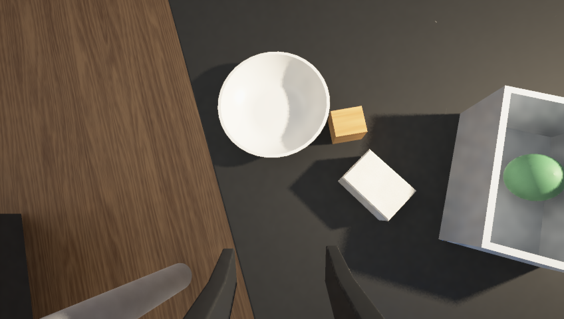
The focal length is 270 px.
- the bin at pixel (x=481, y=176) to the bowl at pixel (x=273, y=104) dist: 203 mm
- spatial distance the ball at pixel (x=534, y=177) to the spot at (x=532, y=157): 20 mm
- range the block at pixel (x=376, y=186) to the spot at (x=142, y=76): 1160 mm
- the bowl at pixel (x=273, y=104) depth from viewpoint: 302 mm
- the spot at (x=46, y=137) ↔ the spot at (x=145, y=88) distance: 444 mm
- the bin at pixel (x=481, y=176) camera depth: 225 mm
- range the spot at (x=35, y=292) to the spot at (x=471, y=211): 1371 mm
- camera depth of the block at pixel (x=376, y=186): 249 mm
